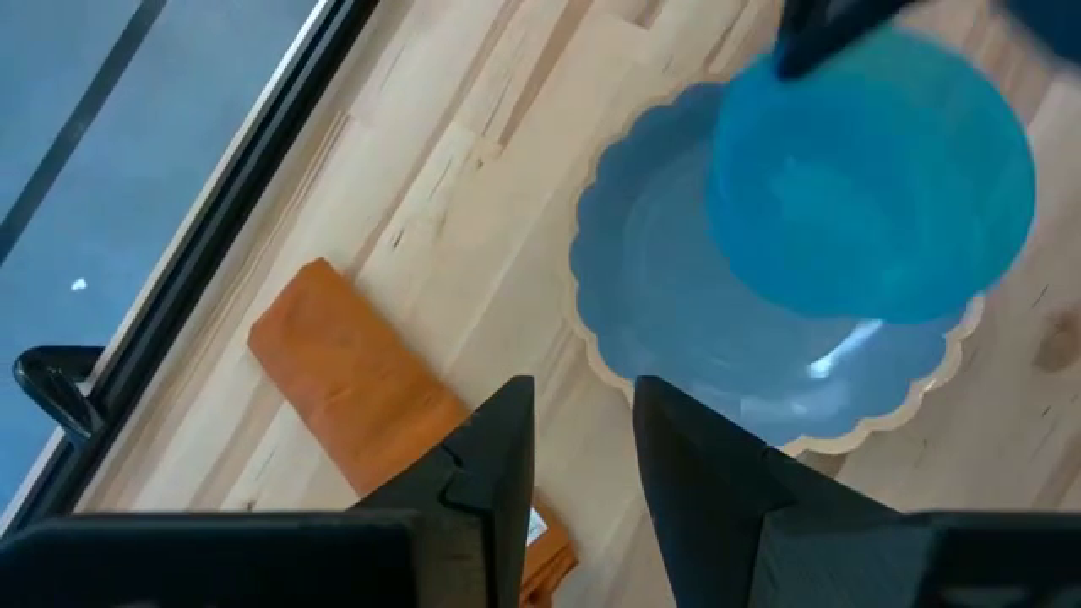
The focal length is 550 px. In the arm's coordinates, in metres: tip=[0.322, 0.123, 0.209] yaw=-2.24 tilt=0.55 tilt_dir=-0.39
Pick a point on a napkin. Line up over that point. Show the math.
Napkin: pixel (365, 397)
Spot straight below the gripper: (626, 407)
Gap right in the image ≈ -0.153 m
Gap up in the image ≈ 0.006 m
Image right, in the arm's axes = (cos(yaw), sin(yaw)) = (cos(-2.24), sin(-2.24)) = (-0.620, -0.784)
Image up, in the arm's axes = (-sin(yaw), cos(yaw)) = (0.784, -0.620)
Move = gap right * image right + gap up * image up = -0.153 * (-0.620, -0.784) + 0.006 * (0.784, -0.620) = (0.100, 0.116) m
New position = tip + move = (0.322, 0.123) + (0.100, 0.116) = (0.422, 0.239) m
Distance to move = sqrt(0.100^2 + 0.116^2) = 0.153 m
Lined up before moving (within 0.02 m)? 0.153 >= 0.02, so no
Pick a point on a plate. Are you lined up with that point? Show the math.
Plate: pixel (742, 365)
Spot straight below the gripper: (626, 407)
Gap right in the image ≈ 0.067 m
Gap up in the image ≈ 0.024 m
Image right, in the arm's axes = (cos(yaw), sin(yaw)) = (cos(-2.24), sin(-2.24)) = (-0.620, -0.784)
Image up, in the arm's axes = (-sin(yaw), cos(yaw)) = (0.784, -0.620)
Move = gap right * image right + gap up * image up = 0.067 * (-0.620, -0.784) + 0.024 * (0.784, -0.620) = (-0.023, -0.067) m
New position = tip + move = (0.322, 0.123) + (-0.023, -0.067) = (0.299, 0.056) m
Distance to move = sqrt((-0.023)^2 + (-0.067)^2) = 0.071 m
Lined up (within 0.02 m)? 0.071 >= 0.02, so no
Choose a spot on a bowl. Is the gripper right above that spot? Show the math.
Bowl: pixel (870, 178)
Spot straight below the gripper: (626, 407)
Gap right in the image ≈ 0.105 m
Gap up in the image ≈ 0.092 m
Image right, in the arm's axes = (cos(yaw), sin(yaw)) = (cos(-2.24), sin(-2.24)) = (-0.620, -0.784)
Image up, in the arm's axes = (-sin(yaw), cos(yaw)) = (0.784, -0.620)
Move = gap right * image right + gap up * image up = 0.105 * (-0.620, -0.784) + 0.092 * (0.784, -0.620) = (0.007, -0.139) m
New position = tip + move = (0.322, 0.123) + (0.007, -0.139) = (0.329, -0.016) m
Distance to move = sqrt(0.007^2 + (-0.139)^2) = 0.139 m
Lined up (within 0.02 m)? 0.139 >= 0.02, so no
